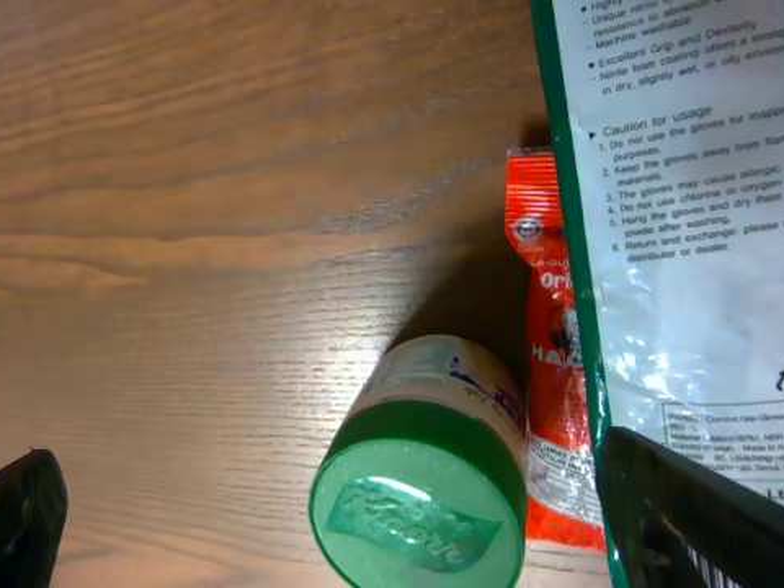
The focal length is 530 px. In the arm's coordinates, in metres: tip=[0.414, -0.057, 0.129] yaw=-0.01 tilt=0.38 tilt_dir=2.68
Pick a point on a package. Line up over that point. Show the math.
Package: at (562, 495)
Spot straight below the gripper: (432, 293)
Gap right in the image ≈ 0.057 m
Gap up in the image ≈ -0.067 m
Image right, in the arm's axes = (cos(yaw), sin(yaw)) = (cos(-0.01), sin(-0.01)) = (1.000, -0.010)
Image up, in the arm's axes = (-sin(yaw), cos(yaw)) = (0.010, 1.000)
Move = gap right · image right + gap up · image up = 0.057 · (1.000, -0.010) + (-0.067) · (0.010, 1.000) = (0.056, -0.068) m
New position = tip + move = (0.414, -0.057) + (0.056, -0.068) = (0.470, -0.125) m
Distance to move = √(0.056² + (-0.068)²) = 0.088 m
Lined up to begin with (within 0.02 m)? 0.088 ≥ 0.02, so no
